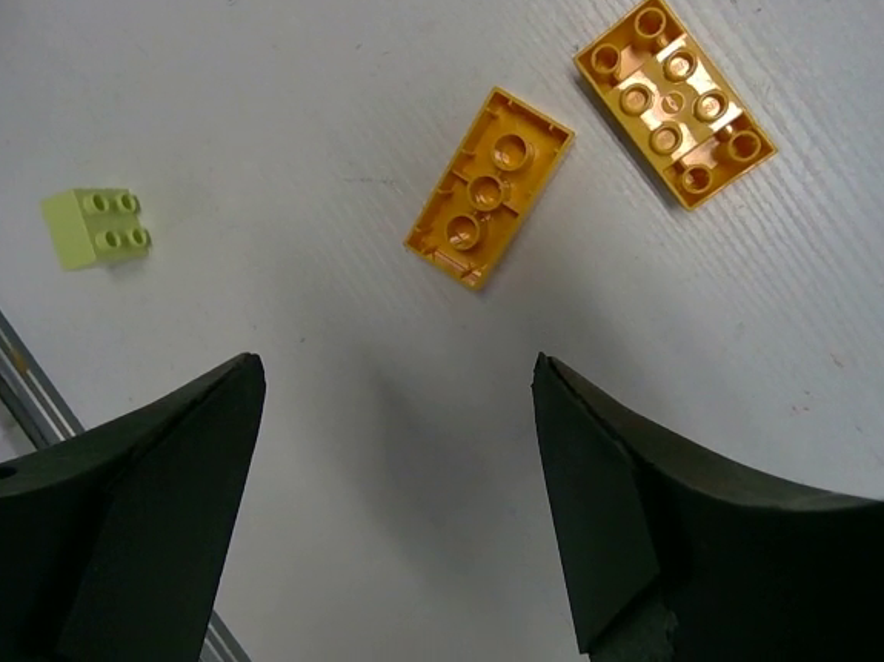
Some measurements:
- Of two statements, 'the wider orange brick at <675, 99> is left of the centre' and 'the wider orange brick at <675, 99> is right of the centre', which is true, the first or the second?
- the second
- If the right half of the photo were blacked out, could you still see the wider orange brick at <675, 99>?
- no
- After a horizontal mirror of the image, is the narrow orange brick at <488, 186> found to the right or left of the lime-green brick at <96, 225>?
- left
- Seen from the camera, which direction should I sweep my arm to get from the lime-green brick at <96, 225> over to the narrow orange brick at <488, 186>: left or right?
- right
